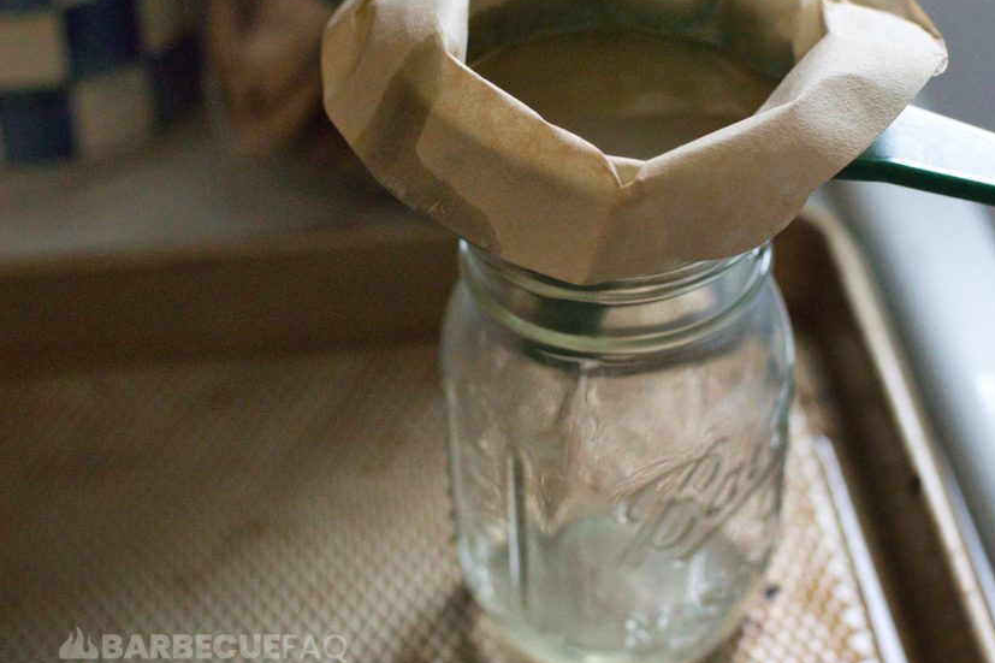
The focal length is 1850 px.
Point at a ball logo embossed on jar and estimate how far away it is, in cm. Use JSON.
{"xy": [690, 498], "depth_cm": 48.9}
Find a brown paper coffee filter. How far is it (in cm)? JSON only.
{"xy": [617, 74], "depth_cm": 44.5}
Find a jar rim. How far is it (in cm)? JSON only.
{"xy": [613, 286], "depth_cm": 42.1}
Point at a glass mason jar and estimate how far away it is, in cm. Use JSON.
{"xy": [616, 454], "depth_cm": 47.1}
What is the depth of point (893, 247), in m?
0.600
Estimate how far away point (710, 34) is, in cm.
45.3
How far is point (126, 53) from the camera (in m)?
0.631
